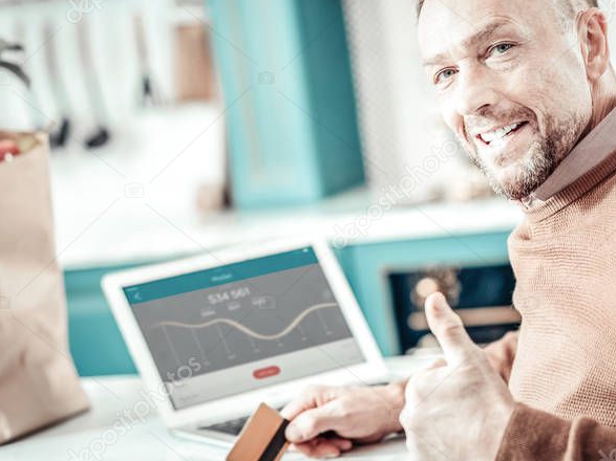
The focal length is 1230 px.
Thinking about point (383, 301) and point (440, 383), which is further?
point (383, 301)

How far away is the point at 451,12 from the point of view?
1.18 meters

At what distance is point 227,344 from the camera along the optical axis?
5.14 ft

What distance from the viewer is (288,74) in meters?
3.18

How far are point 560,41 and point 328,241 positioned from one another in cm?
180

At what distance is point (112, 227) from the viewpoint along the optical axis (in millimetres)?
3778

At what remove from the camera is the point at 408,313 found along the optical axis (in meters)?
2.95

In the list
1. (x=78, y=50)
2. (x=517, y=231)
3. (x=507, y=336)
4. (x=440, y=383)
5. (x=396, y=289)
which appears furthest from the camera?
(x=78, y=50)

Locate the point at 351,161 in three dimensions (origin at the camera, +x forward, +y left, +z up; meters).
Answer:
(3.47, -0.12, 0.19)

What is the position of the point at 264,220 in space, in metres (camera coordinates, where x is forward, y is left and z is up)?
(3.18, 0.11, 0.03)

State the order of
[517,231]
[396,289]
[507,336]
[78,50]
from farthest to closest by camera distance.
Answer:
[78,50]
[396,289]
[507,336]
[517,231]

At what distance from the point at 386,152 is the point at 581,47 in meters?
2.33

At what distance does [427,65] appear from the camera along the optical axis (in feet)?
4.04

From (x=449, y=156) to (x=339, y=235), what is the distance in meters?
0.54

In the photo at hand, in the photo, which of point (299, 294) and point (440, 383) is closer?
point (440, 383)

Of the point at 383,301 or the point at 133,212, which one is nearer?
the point at 383,301

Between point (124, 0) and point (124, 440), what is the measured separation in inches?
92.8

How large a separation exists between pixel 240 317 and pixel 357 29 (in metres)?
2.02

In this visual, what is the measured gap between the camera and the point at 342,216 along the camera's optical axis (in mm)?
3035

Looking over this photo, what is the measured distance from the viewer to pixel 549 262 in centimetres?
119

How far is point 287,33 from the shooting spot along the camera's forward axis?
317 cm

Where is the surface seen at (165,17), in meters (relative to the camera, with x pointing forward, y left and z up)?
(3.65, 0.42, 0.63)

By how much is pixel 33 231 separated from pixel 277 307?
0.33m
